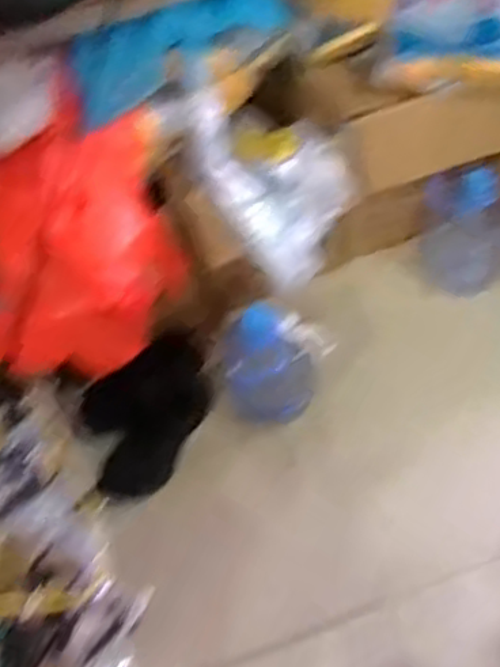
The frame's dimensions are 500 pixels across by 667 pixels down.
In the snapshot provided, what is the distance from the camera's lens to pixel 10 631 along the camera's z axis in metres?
1.231

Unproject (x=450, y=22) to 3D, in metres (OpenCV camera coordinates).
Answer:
(0.303, -0.469, 1.188)

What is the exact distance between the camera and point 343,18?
1262mm

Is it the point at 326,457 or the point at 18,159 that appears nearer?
the point at 18,159

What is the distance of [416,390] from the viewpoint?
1.475 m

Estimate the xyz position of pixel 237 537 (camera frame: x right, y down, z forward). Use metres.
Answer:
(-0.017, 0.355, 1.466)

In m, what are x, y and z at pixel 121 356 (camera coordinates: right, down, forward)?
(-0.192, 0.033, 1.286)

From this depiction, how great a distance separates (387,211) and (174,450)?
0.612 m

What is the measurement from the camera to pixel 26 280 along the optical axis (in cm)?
115.7

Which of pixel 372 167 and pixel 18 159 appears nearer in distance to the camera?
pixel 18 159

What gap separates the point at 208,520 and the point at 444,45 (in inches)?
35.29

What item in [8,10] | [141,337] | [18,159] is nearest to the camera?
[8,10]

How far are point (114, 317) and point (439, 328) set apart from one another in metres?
0.638

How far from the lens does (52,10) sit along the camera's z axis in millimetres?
994

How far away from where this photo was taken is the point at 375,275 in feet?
5.291

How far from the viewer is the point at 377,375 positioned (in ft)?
4.935

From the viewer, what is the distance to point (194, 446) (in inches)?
60.64

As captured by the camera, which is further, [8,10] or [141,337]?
[141,337]

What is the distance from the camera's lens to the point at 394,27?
4.118 feet

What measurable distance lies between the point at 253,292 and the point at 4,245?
1.600ft

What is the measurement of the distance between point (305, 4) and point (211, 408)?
738 millimetres

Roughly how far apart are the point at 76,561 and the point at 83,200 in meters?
0.551

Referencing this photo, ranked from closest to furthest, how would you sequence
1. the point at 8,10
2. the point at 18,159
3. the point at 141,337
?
the point at 8,10, the point at 18,159, the point at 141,337
